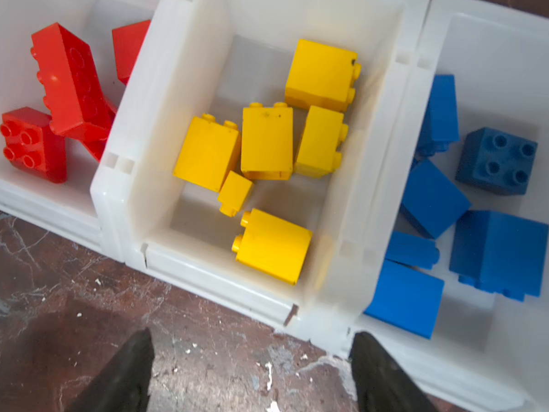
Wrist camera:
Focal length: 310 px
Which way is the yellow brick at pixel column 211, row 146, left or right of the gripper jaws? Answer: Left.
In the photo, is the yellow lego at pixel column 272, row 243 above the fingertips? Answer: Yes.
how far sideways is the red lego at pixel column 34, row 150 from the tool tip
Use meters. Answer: 0.143 meters to the left.
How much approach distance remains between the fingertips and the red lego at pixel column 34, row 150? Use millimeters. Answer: 134 millimeters.
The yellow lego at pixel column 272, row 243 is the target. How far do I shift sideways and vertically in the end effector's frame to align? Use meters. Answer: 0.017 meters to the right / 0.034 meters down.
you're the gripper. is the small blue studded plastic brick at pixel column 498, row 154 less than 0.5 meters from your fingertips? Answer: Yes.
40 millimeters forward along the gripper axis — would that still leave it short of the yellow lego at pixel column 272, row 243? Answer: Yes.
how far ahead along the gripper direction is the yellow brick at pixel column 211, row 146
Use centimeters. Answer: 12.0 centimeters.
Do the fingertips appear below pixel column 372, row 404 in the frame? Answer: No.
